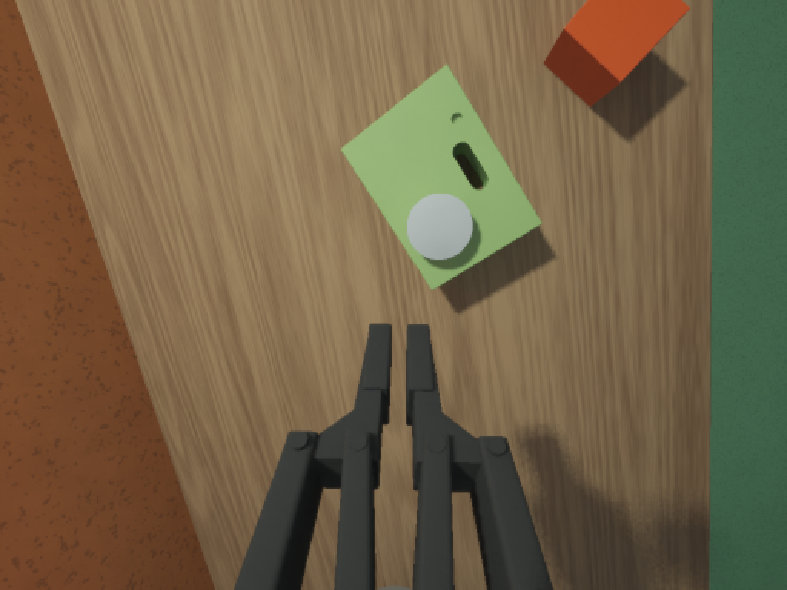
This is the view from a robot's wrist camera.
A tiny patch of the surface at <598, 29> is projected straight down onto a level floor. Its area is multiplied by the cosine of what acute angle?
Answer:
0°
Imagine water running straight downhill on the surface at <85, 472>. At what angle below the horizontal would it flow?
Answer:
90°
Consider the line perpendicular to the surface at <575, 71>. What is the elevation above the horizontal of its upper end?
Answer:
0°
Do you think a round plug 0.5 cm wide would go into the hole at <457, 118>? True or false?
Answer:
true
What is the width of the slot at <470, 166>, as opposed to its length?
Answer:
1.3 cm
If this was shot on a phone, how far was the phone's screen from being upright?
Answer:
74°
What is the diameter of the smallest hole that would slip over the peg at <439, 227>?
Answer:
4.5 cm
